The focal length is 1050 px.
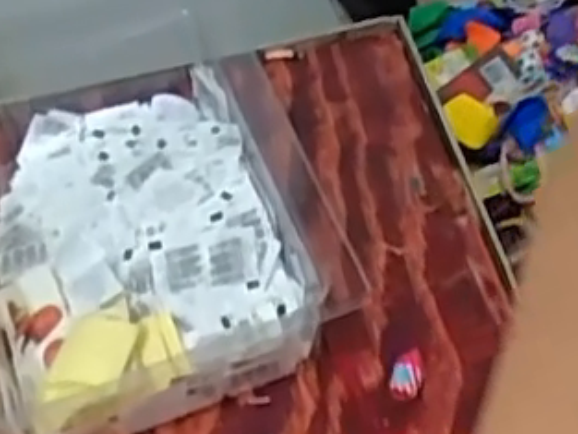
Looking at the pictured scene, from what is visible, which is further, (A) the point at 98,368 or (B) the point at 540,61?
(B) the point at 540,61

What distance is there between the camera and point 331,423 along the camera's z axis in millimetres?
440

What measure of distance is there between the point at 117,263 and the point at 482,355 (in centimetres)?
17.0

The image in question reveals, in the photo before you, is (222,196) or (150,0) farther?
(150,0)

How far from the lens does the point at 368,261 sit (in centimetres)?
48.9

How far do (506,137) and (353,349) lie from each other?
0.36 m

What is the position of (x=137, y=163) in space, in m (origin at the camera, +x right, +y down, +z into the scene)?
(-0.075, -0.027, 0.527)

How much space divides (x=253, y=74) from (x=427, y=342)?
0.627 feet

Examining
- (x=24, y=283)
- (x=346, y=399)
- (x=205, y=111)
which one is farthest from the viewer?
(x=205, y=111)

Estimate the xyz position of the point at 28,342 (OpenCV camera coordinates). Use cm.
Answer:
(-11.5, 5.6, 47.8)

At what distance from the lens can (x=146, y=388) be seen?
42.6 centimetres

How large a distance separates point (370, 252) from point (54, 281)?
146 mm

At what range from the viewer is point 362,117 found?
1.817ft

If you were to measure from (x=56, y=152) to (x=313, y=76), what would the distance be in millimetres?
144

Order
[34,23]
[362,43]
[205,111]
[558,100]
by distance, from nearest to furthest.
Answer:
[205,111]
[362,43]
[558,100]
[34,23]

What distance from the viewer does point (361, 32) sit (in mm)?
591

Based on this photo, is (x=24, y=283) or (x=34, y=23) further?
(x=34, y=23)

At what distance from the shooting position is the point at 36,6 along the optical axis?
947mm

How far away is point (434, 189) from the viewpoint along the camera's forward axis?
0.52 metres

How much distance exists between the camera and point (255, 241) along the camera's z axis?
1.569 ft

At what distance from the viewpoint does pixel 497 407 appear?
0.31 metres

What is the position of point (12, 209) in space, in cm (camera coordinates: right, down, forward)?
(-13.7, -0.4, 53.2)

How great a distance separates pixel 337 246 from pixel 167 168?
0.302 ft
